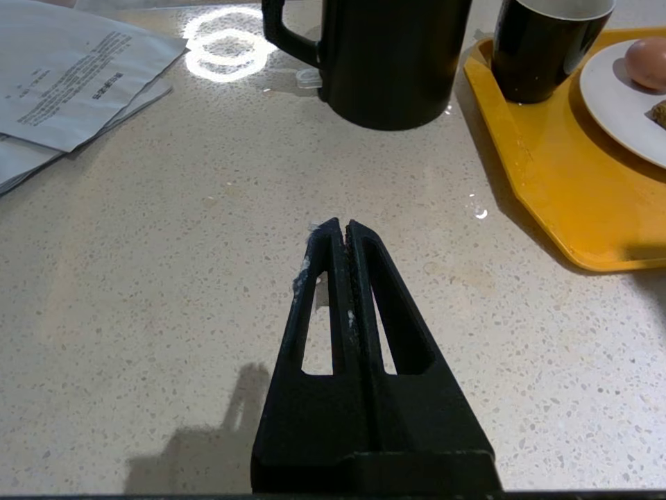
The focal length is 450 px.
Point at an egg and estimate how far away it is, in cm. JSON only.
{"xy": [657, 57], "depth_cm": 42.7}
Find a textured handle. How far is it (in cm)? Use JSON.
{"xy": [299, 47], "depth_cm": 42.0}
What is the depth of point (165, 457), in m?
0.288
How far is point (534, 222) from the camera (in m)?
0.377
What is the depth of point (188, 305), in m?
0.344
